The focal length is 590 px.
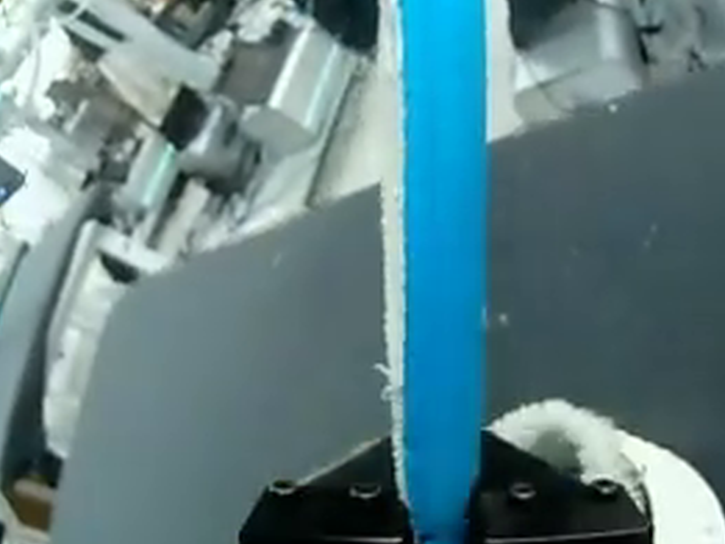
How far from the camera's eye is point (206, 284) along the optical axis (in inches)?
17.90

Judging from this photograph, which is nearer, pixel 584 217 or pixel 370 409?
pixel 584 217

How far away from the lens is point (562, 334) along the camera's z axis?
0.201 m

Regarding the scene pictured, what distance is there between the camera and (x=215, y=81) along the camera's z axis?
1.885 metres

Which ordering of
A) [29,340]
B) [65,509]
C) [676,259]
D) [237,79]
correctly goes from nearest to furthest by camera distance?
[676,259], [65,509], [29,340], [237,79]

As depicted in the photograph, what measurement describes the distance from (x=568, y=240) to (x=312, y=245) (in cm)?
17.8

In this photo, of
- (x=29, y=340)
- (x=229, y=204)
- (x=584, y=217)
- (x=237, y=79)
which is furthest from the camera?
(x=229, y=204)

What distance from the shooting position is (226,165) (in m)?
2.244

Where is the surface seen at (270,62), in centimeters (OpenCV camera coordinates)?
(-33.0, -71.5, 192.8)

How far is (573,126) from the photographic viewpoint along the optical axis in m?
0.240

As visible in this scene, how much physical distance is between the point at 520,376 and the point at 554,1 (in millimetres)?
934

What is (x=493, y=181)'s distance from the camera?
0.263 meters

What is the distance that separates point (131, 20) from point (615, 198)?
210.6 cm

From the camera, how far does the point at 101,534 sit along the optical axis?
1.410 ft

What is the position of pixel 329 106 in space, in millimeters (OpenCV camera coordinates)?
(-123, -571, 1994)

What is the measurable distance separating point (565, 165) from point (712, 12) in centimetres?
85.3

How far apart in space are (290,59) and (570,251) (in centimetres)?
188.4

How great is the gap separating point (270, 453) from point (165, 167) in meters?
2.930

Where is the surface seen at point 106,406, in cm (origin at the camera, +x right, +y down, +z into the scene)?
(-25.2, 13.3, 52.8)

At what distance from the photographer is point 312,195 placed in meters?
1.889

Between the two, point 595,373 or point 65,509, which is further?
point 65,509

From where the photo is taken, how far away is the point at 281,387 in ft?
1.038

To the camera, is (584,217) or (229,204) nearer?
(584,217)
